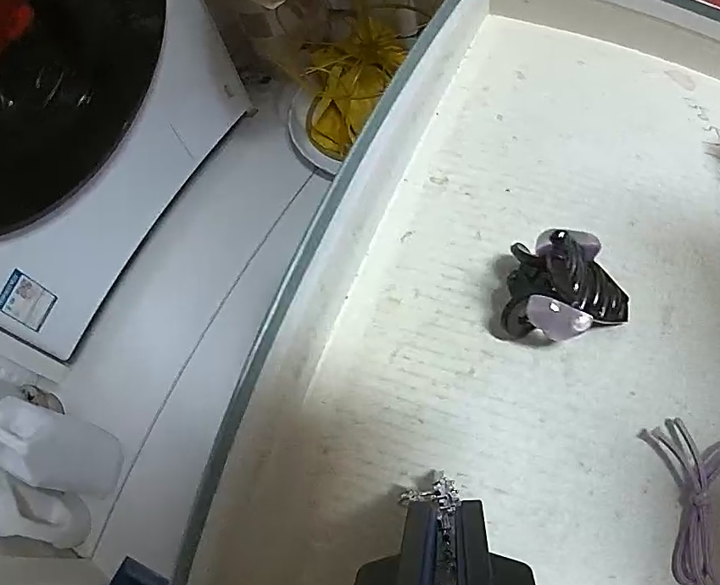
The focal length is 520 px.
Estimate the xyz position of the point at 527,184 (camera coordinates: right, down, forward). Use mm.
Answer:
(53, -37, 163)

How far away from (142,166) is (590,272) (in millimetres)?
823

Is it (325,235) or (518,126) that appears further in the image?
(518,126)

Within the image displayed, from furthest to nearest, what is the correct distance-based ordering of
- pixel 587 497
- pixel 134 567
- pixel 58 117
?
pixel 134 567
pixel 58 117
pixel 587 497

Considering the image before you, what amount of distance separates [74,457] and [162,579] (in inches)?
8.75

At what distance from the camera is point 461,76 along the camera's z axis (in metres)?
0.19

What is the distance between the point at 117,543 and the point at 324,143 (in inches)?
29.44

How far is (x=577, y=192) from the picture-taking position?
0.16 metres

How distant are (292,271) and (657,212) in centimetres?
11.6

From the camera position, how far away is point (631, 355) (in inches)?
5.16

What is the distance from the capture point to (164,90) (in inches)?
30.23

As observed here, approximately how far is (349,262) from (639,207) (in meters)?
0.09

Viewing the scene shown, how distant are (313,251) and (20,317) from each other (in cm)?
76.1

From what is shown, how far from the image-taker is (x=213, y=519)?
0.359ft

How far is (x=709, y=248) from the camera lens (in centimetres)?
14.1

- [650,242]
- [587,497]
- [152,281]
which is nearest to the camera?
[587,497]

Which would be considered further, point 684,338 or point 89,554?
point 89,554

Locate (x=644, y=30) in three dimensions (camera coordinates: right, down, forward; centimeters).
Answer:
(11.2, -11.7, 17.9)

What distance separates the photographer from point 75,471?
66.1cm

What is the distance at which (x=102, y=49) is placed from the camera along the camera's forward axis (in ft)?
2.04

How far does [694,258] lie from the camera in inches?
5.52

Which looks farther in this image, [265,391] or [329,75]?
[329,75]

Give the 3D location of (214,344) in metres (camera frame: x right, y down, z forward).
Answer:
(-0.231, 0.076, 0.808)
